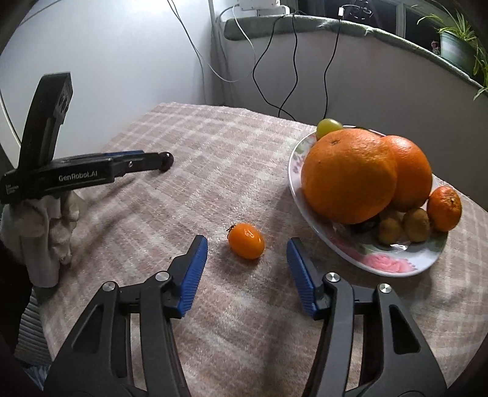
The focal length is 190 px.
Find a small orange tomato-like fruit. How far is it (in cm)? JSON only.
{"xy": [246, 242], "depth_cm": 13.0}
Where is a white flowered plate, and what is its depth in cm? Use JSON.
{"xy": [397, 256], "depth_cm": 9.9}
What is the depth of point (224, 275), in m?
0.132
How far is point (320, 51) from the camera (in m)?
0.347
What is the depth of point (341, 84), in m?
0.391
